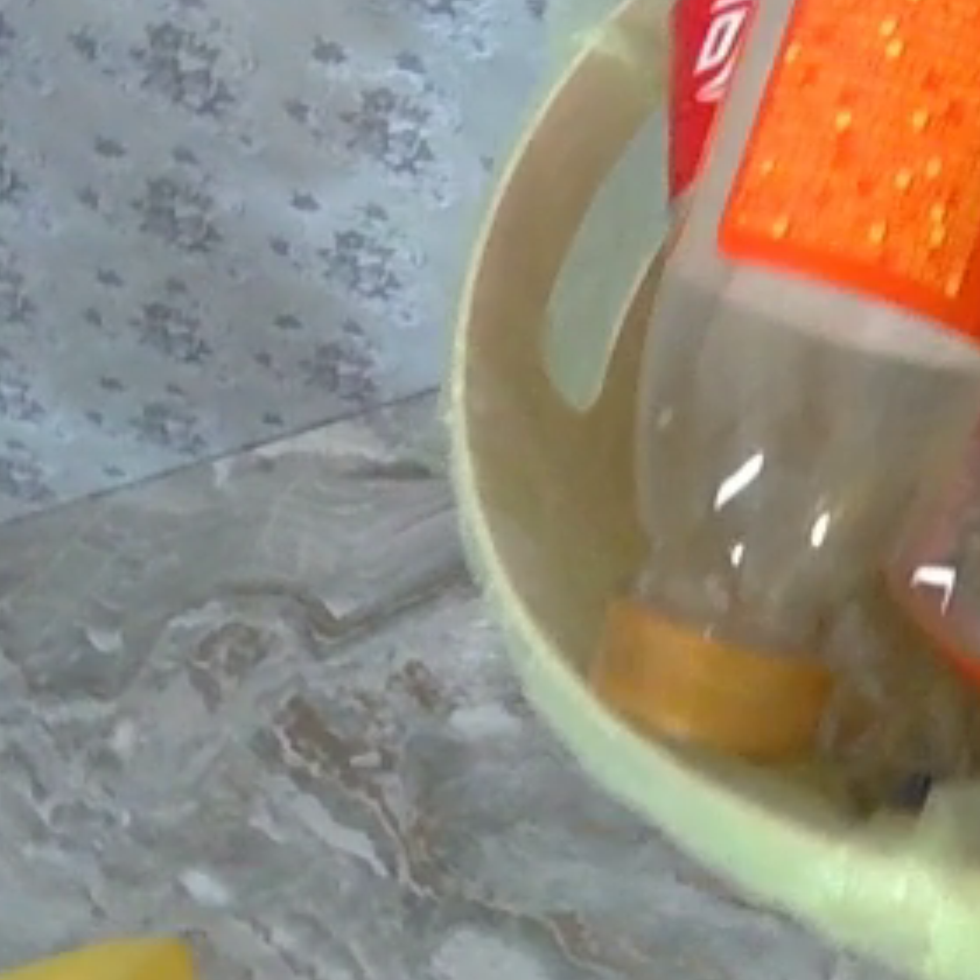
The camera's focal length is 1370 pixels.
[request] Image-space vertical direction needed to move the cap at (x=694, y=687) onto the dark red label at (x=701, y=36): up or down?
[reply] up
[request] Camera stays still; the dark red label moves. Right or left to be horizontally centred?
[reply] left
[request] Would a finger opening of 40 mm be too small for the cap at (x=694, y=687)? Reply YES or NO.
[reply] NO
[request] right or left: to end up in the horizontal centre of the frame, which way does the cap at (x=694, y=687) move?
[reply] left
